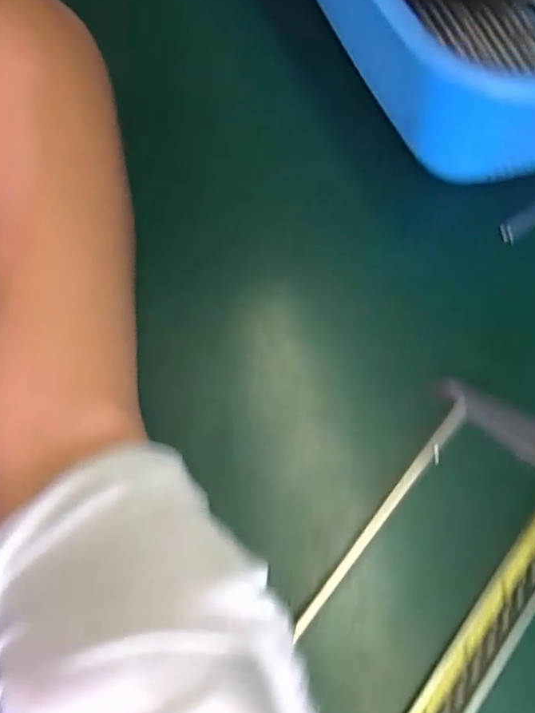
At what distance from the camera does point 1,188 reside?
0.729 ft

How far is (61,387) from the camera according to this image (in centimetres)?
19.9

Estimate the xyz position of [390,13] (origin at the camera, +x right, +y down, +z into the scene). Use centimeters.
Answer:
(4.8, -12.9, 23.2)

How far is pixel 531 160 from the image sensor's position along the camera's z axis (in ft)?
0.899

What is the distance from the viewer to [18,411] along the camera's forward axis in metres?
0.196

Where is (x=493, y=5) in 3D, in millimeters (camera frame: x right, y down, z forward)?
(123, -187, 326)

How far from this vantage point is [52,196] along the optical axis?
0.228m

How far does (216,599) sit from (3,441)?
0.083m

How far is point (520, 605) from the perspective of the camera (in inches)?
8.08

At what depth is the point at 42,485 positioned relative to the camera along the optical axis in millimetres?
183

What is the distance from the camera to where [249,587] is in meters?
0.173

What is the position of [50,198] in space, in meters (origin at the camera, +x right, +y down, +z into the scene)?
(-0.078, -0.056, 0.228)

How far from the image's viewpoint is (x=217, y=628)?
16.2cm
